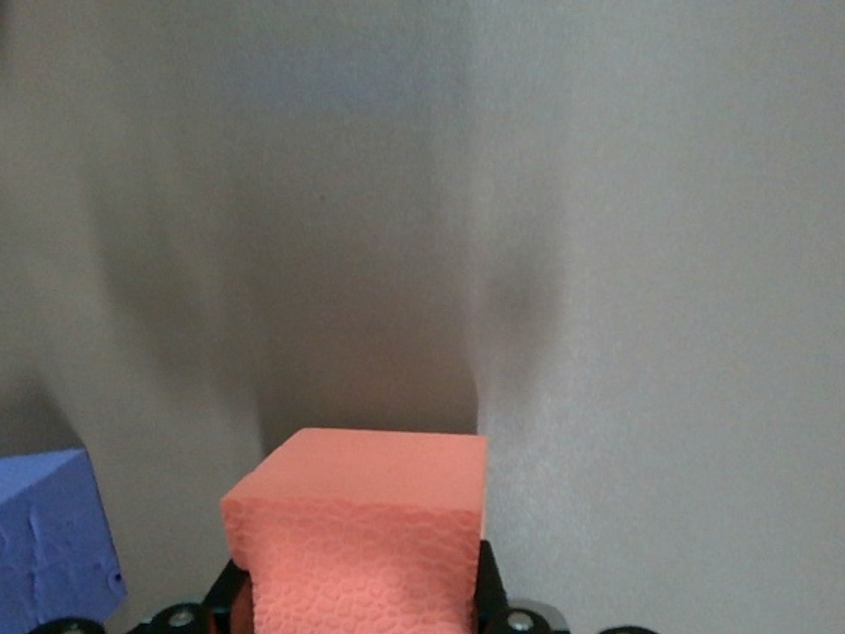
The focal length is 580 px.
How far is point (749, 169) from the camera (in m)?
0.17
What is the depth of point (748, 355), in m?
0.18
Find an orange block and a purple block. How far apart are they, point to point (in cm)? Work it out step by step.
Orange block: at (354, 529), depth ~ 13.0 cm
Purple block: at (15, 549), depth ~ 17.3 cm
Gap across the image ~ 10.7 cm
Depth gap = 17.3 - 13.0 = 4.3 cm
Total distance = sqrt(gap across the image**2 + depth gap**2) = sqrt(10.7**2 + 4.3**2) = 11.5 cm
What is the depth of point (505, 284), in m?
0.18
